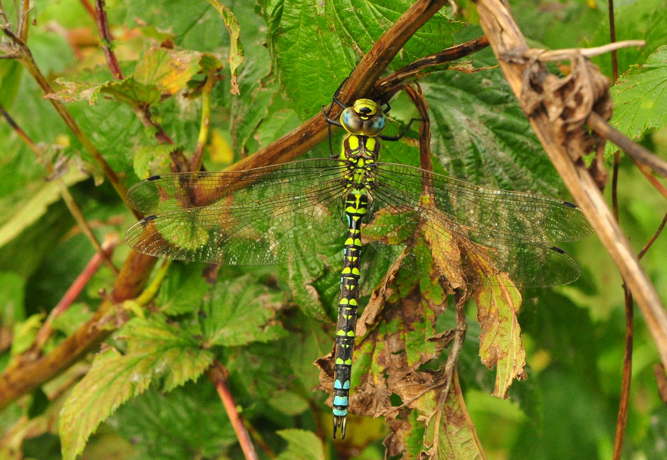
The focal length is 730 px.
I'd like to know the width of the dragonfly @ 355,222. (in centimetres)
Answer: 10.2 centimetres
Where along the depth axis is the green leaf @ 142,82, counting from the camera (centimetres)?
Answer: 16.2 centimetres
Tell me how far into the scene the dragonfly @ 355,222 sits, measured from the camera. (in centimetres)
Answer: 17.0 centimetres
